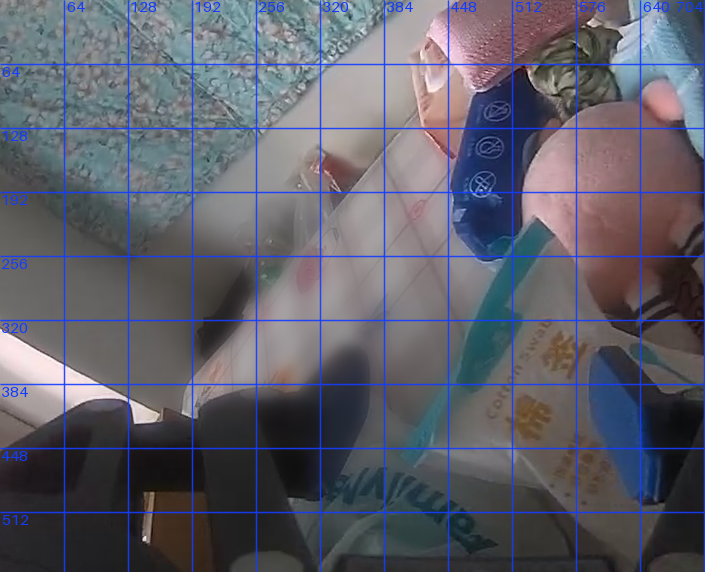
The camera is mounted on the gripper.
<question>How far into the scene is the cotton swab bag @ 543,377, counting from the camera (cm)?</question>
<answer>Roughly 27.6cm</answer>
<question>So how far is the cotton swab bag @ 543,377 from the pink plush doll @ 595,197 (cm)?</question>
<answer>Roughly 8.4cm</answer>
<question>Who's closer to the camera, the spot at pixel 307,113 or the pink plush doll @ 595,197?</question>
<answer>The pink plush doll @ 595,197</answer>
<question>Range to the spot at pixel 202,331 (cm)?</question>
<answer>Roughly 221.2cm</answer>
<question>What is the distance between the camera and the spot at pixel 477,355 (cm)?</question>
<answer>Roughly 30.3cm</answer>
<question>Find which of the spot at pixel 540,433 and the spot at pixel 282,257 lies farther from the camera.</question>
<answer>The spot at pixel 282,257</answer>
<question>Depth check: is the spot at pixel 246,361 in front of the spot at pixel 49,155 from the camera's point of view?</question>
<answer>Yes</answer>
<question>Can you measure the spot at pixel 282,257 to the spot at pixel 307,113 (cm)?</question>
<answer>Roughly 42.8cm</answer>
